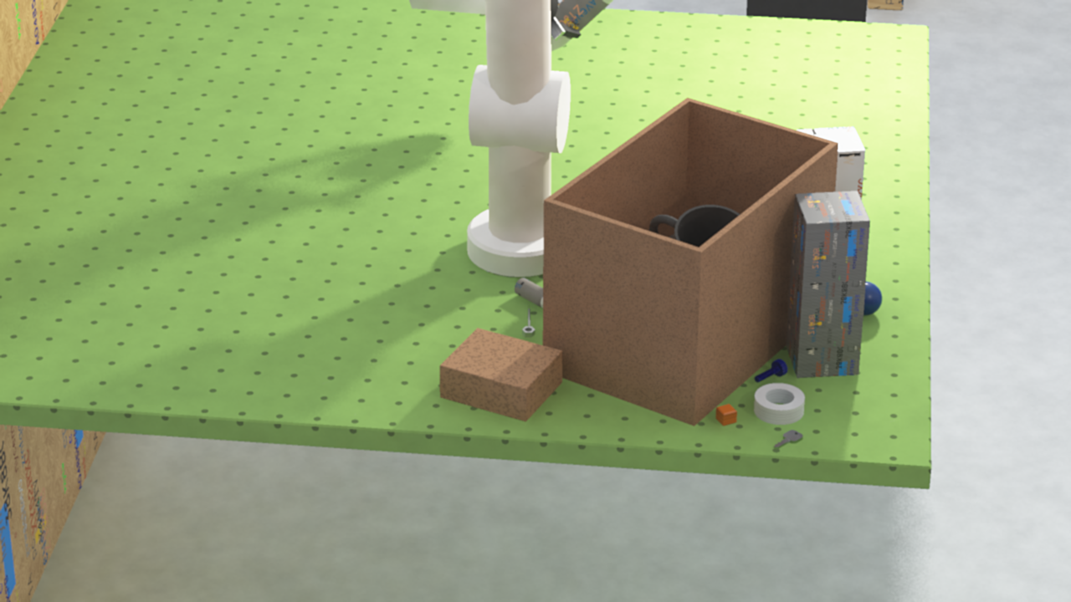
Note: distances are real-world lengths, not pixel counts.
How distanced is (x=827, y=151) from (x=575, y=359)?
368mm

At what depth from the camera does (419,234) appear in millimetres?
3422

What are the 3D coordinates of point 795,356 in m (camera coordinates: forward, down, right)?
(3.149, 0.063, 0.292)

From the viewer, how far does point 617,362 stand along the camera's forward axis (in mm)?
3086

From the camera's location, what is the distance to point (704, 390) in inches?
120.41

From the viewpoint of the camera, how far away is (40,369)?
3.156 metres

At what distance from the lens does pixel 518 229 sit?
3326 millimetres

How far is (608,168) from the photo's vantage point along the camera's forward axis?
123.32 inches

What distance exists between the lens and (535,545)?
4121 millimetres

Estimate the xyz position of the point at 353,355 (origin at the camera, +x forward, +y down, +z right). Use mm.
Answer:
(3183, 62, -207)

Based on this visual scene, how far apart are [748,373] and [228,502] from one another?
1298 mm

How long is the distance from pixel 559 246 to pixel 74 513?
1385mm

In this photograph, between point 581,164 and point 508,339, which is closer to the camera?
point 508,339

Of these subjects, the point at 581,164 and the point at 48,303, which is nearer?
the point at 48,303

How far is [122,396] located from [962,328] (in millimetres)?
1935

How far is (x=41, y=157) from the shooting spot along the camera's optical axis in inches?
141.29

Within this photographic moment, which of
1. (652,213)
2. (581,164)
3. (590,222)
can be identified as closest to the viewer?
(590,222)

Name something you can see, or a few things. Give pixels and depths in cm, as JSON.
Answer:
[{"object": "box", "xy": [827, 283], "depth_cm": 308.5}]
